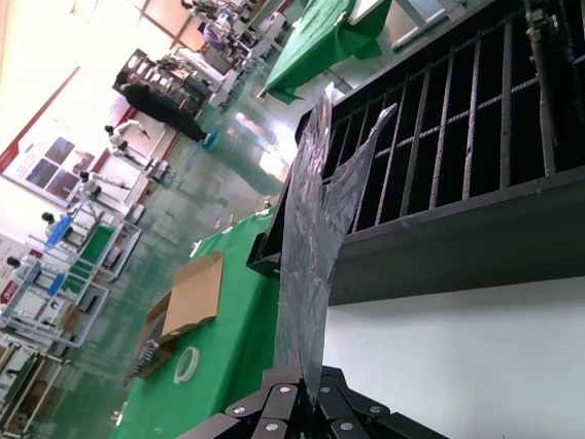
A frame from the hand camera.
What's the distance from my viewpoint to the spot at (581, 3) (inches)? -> approximately 15.5 inches
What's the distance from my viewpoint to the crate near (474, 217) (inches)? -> approximately 14.0 inches
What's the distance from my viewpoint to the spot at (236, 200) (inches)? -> approximately 151.1 inches
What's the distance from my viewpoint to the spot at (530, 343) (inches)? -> approximately 16.4 inches
